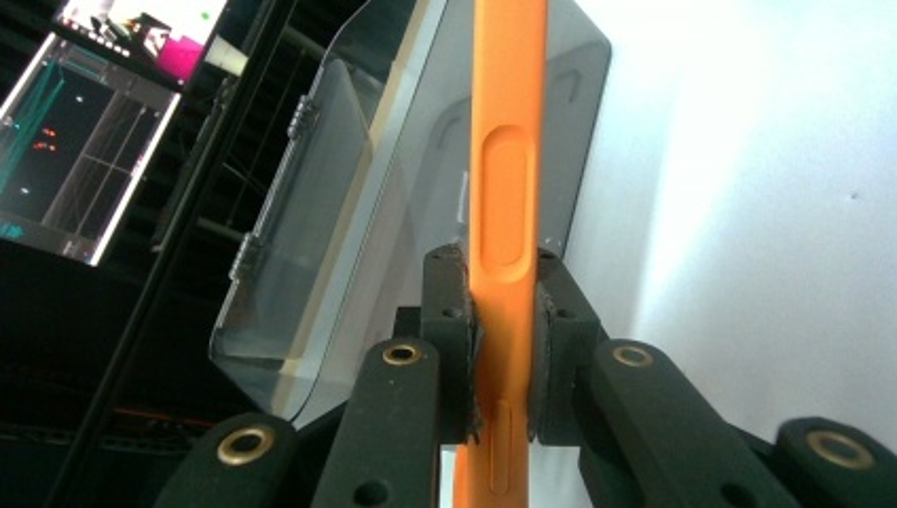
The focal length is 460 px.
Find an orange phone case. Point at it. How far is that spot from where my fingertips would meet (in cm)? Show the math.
Where the fingertips would meet: at (487, 284), depth ≈ 11.4 cm
Orange phone case: at (508, 212), depth ≈ 8.6 cm
Forward = object depth - fingertip depth = 8.6 - 11.4 = -2.8 cm
Right of the fingertips ≈ 0.2 cm
Down from the fingertips ≈ -1.5 cm
Straight-line distance = sqrt(forward^2 + right^2 + down^2) = sqrt((-2.8)^2 + 0.2^2 + (-1.5)^2) = 3.2 cm
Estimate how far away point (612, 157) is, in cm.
21.6
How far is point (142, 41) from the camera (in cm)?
136.9
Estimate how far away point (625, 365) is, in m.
0.071
